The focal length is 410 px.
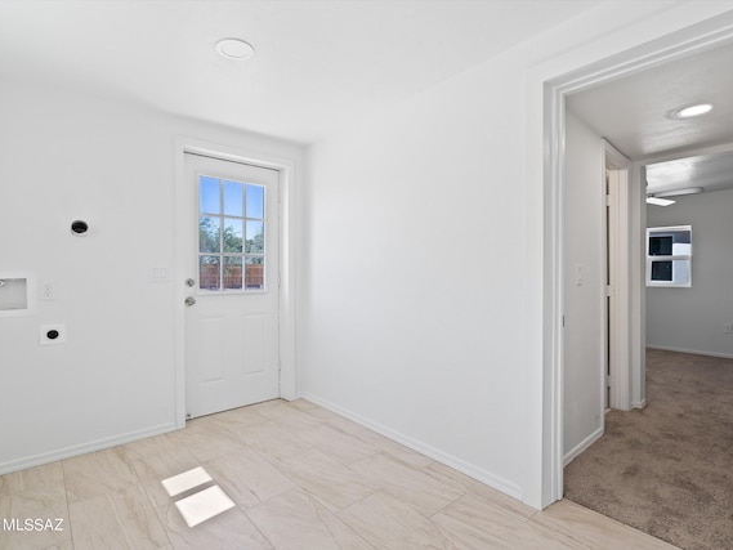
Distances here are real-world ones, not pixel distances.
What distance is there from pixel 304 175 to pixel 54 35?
6.66ft

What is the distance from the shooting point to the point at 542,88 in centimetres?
202

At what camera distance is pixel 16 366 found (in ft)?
8.06

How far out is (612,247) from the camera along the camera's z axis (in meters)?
3.51

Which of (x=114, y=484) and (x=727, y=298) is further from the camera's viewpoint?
(x=727, y=298)

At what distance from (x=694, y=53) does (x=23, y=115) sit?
351 cm

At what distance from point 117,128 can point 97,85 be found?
314 mm

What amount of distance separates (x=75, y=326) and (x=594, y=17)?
132 inches

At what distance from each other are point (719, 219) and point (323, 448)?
20.6ft

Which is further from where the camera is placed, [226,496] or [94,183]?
[94,183]

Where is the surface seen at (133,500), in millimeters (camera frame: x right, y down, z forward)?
(-1218, 1177, 2131)

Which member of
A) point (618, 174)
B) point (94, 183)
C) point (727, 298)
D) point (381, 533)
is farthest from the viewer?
point (727, 298)

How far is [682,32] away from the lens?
62.9 inches

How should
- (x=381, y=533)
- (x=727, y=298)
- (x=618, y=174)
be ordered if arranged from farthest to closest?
(x=727, y=298), (x=618, y=174), (x=381, y=533)

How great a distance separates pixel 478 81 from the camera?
91.8 inches

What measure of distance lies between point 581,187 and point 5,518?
12.2 feet

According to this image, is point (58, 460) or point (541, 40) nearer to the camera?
point (541, 40)

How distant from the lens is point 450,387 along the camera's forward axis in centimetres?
253

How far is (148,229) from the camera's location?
2.94 meters

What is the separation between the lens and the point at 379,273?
120 inches

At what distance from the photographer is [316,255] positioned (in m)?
3.65

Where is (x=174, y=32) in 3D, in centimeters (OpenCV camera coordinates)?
(-93, -117, 197)

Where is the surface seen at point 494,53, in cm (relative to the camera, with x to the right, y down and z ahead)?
(68, -119, 220)
